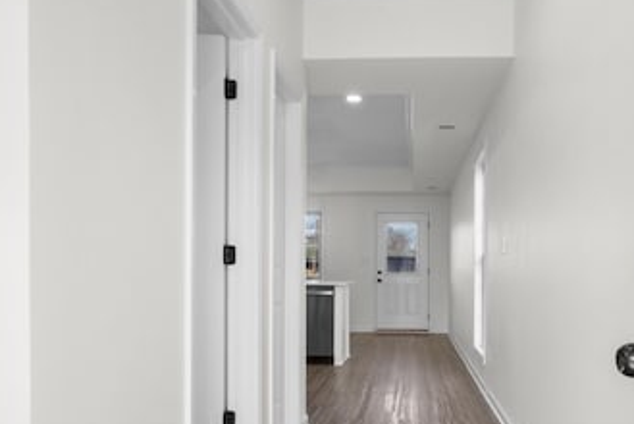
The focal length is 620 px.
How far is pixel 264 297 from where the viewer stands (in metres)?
2.80

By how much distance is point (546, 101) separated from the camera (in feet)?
8.92

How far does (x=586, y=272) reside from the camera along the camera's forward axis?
201 cm

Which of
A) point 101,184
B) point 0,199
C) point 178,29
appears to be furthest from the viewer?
point 178,29

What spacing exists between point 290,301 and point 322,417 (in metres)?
1.01

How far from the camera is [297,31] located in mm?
3645

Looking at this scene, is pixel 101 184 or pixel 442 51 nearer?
pixel 101 184

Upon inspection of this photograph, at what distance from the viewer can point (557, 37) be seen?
252 centimetres

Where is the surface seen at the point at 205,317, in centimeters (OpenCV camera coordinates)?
(-47, 45, 268)

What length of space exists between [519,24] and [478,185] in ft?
8.35

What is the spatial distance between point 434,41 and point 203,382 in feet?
7.74

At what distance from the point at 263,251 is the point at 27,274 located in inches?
65.8

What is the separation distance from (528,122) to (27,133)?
256 cm

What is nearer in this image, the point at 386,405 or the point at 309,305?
the point at 386,405

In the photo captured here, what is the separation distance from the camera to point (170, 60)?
1810mm

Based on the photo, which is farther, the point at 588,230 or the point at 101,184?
the point at 588,230

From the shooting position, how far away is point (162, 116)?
5.73 ft

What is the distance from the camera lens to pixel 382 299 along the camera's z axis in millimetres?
10081

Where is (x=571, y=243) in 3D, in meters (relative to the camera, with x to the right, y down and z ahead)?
(0.95, 0.12, 2.22)

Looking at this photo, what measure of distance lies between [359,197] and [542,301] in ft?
24.8

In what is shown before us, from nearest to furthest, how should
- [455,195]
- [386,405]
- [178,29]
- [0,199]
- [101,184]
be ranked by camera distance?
[0,199], [101,184], [178,29], [386,405], [455,195]

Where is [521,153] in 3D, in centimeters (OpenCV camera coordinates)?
(112, -32, 334)

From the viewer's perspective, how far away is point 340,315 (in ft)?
21.7
